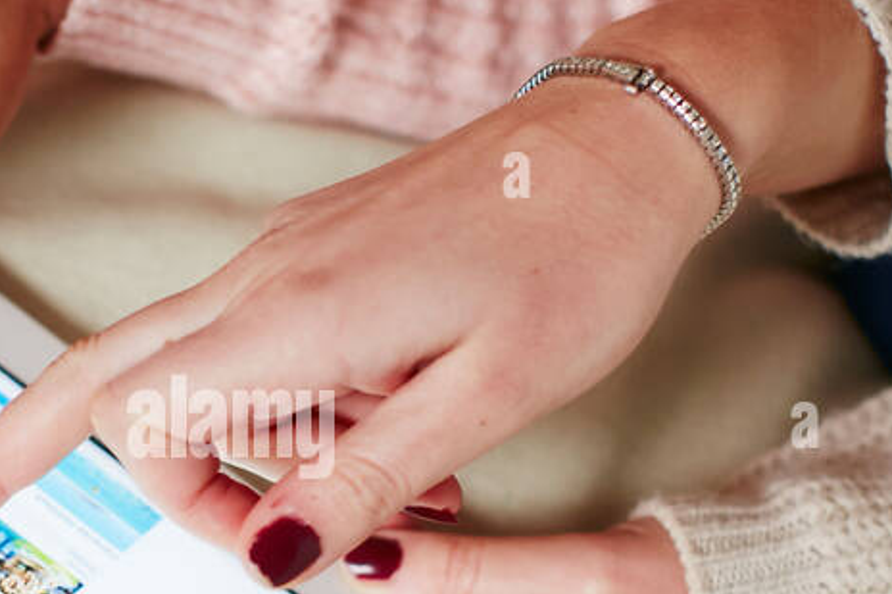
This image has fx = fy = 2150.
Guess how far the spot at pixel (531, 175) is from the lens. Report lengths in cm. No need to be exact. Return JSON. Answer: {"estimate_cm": 50}
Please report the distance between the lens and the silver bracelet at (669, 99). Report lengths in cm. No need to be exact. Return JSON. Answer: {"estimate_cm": 52}
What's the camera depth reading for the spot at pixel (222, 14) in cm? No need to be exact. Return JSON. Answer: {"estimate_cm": 61}
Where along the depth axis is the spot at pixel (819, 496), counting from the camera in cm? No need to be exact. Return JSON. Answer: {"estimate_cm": 56}
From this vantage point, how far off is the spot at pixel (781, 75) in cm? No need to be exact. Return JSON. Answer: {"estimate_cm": 53}
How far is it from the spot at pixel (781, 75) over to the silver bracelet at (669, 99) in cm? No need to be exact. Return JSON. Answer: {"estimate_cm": 4}
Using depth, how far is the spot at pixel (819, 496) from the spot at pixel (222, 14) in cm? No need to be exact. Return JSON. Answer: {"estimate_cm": 22}
